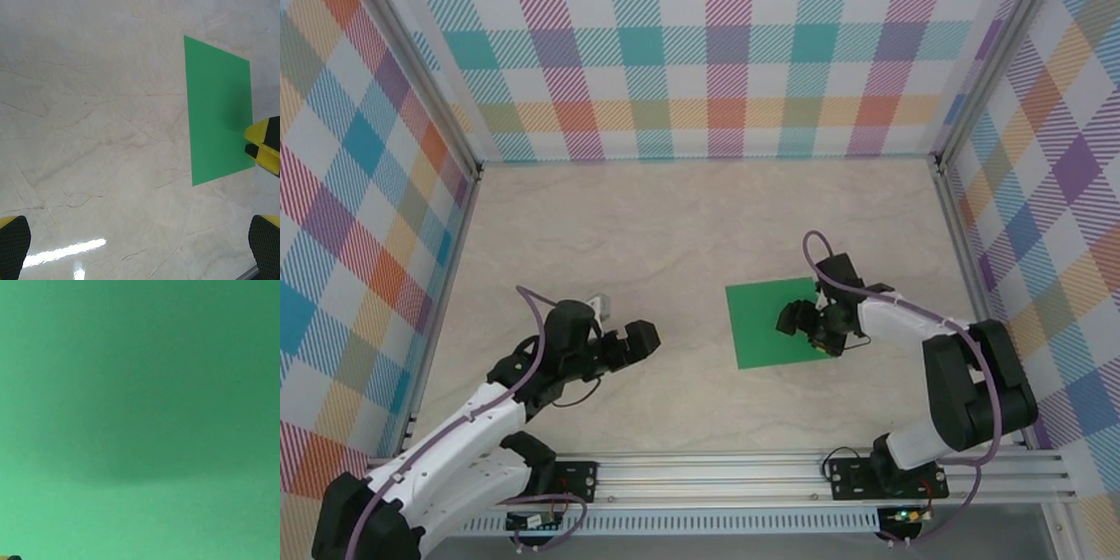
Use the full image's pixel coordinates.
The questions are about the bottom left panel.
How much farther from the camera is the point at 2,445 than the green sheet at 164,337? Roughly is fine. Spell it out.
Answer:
Three centimetres.
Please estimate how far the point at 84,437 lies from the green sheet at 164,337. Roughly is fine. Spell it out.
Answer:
Three centimetres.
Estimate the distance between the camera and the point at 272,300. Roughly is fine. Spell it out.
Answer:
Eight centimetres.
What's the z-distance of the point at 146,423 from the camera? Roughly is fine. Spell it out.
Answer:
Ten centimetres.
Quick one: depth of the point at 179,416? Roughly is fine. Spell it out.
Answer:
Nine centimetres.
